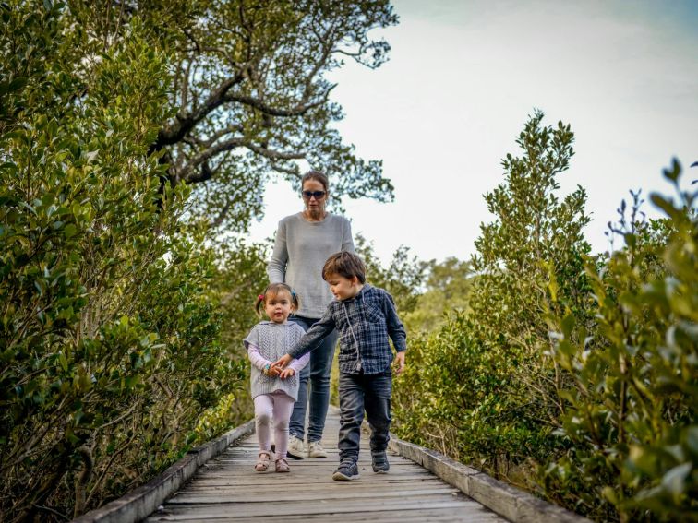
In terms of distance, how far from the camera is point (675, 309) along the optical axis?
3.43 ft

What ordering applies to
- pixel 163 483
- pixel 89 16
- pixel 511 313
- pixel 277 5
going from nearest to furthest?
pixel 163 483
pixel 511 313
pixel 89 16
pixel 277 5

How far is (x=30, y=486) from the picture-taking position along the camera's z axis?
248cm

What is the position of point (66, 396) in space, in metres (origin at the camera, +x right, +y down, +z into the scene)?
(-1.20, 0.57, 2.10)

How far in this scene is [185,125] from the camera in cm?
935

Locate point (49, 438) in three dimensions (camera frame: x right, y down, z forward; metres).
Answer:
(-1.74, 1.03, 2.88)

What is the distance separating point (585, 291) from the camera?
149 inches

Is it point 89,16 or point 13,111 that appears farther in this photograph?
point 89,16

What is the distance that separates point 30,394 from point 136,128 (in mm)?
2134

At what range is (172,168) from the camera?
9352 mm

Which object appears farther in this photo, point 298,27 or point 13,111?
point 298,27

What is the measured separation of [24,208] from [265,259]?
940cm

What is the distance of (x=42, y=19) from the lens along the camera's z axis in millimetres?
2719

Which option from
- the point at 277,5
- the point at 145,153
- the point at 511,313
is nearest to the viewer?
the point at 145,153

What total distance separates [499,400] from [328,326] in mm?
1482

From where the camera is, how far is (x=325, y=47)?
35.7 feet

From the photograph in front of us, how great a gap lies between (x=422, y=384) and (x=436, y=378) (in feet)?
2.87

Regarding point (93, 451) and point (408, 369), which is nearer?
point (93, 451)

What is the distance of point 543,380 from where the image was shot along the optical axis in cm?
380

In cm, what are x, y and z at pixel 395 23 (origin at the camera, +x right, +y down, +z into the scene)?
(100, -513, 1068)

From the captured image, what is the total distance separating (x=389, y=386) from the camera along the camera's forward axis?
11.6 ft

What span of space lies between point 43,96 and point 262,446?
2.92 meters

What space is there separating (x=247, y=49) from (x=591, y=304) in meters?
8.22
